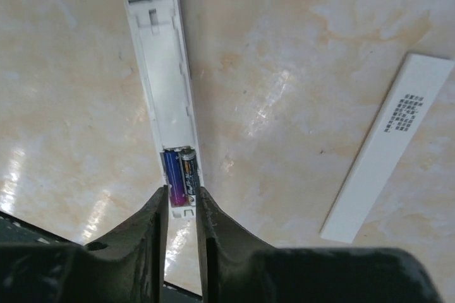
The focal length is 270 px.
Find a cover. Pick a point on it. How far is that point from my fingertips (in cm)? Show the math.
Where the fingertips would meet: at (181, 191), depth ~ 14.9 cm
Cover: at (389, 145), depth ~ 19.5 cm
Ahead = object depth - fingertip depth = 19.5 - 14.9 = 4.6 cm
Right of the fingertips ~ 14.9 cm
Down from the fingertips ~ -2.6 cm
Distance = sqrt(ahead**2 + right**2 + down**2) = sqrt(4.6**2 + 14.9**2 + (-2.6)**2) = 15.8 cm
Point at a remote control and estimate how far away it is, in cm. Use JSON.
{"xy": [164, 76], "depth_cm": 16.2}
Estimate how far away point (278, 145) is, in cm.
20.2
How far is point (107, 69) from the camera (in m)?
0.186
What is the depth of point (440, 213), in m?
0.218
